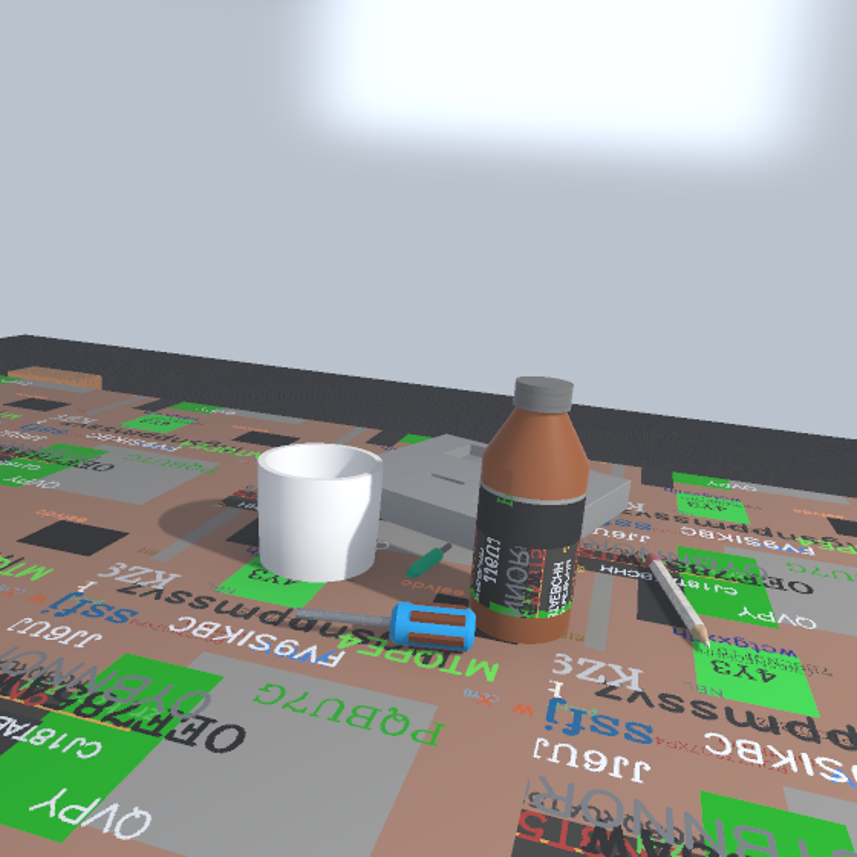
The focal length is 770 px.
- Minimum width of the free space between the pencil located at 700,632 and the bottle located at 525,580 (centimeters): 6.5
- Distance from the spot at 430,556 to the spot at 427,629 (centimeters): 10.3
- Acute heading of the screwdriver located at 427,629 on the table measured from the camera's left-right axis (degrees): 4
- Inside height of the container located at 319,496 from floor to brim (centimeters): 5.8
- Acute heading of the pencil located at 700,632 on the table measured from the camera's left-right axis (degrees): 89
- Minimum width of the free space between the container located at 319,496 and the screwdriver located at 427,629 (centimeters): 5.5
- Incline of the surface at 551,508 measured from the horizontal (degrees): 90
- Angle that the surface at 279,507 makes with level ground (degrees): 89
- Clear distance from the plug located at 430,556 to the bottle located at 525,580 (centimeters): 4.0
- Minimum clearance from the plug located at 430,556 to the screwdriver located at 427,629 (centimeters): 6.1
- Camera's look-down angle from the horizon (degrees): 15
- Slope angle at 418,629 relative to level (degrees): 67
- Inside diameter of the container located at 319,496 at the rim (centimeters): 6.9
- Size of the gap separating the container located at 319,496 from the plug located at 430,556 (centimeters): 2.5
